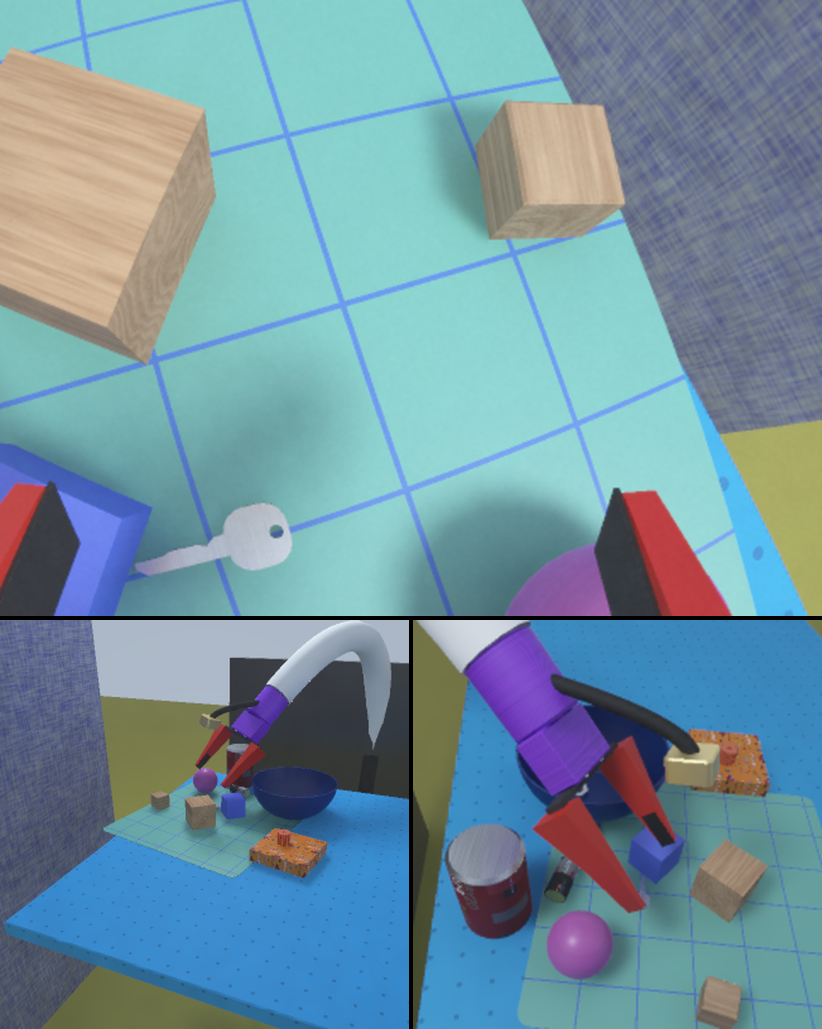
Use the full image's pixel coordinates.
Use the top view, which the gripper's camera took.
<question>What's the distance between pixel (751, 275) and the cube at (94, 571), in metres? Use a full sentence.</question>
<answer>The straight-line distance between pixel (751, 275) and the cube at (94, 571) is 0.654 metres.</answer>
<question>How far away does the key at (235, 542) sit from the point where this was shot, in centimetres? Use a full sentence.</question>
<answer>The key at (235, 542) is at a depth of 18.3 centimetres.</answer>
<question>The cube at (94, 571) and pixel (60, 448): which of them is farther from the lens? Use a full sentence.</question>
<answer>Looking at the cube at (94, 571) and pixel (60, 448), the one further back is pixel (60, 448).</answer>
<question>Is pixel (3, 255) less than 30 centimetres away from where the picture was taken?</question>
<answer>Yes</answer>
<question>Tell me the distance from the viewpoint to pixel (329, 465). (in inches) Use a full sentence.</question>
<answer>Pixel (329, 465) is at a depth of 7.8 inches.</answer>
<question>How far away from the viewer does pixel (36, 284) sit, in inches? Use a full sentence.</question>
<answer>Seen from the camera, pixel (36, 284) lies at a depth of 5.4 inches.</answer>
